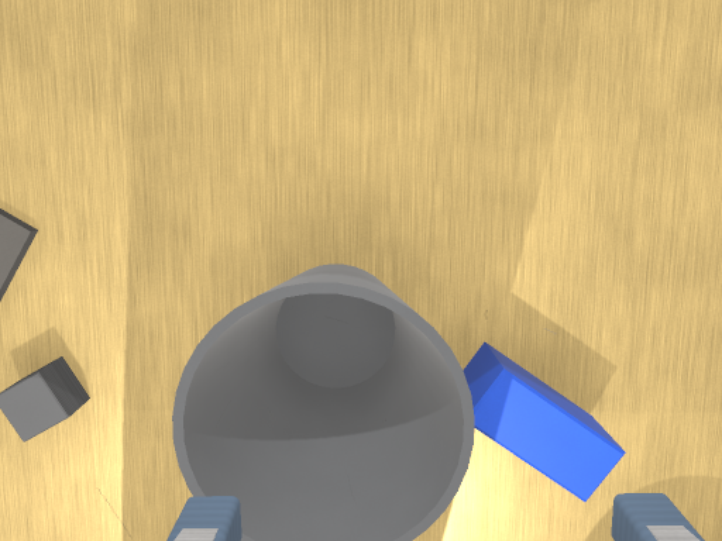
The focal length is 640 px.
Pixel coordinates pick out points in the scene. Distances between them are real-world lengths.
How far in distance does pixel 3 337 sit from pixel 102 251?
60 millimetres

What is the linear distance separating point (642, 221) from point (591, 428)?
3.63 inches

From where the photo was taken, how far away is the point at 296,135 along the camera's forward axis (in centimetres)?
27.0

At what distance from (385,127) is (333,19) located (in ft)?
0.158

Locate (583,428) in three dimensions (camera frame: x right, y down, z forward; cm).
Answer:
(8.6, 6.2, 25.0)

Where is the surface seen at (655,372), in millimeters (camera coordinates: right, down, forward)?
(132, 46, 288)

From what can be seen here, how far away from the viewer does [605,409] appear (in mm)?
291

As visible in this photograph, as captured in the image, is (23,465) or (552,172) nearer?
(552,172)

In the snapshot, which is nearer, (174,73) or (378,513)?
(378,513)

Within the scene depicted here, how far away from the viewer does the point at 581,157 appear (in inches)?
10.71

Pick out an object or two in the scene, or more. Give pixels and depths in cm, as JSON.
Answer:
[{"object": "cube", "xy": [43, 399], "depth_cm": 26.4}, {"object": "block", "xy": [539, 423], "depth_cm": 24.9}, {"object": "cup", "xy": [326, 413], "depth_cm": 26.2}]

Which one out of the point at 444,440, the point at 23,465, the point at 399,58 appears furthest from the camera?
the point at 23,465

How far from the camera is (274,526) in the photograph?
0.625 ft

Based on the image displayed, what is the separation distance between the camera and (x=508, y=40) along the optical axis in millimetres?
264

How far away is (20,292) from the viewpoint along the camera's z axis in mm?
280

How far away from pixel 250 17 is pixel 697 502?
0.963 feet

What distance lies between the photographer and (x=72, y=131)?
0.269m

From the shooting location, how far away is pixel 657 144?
27.1cm
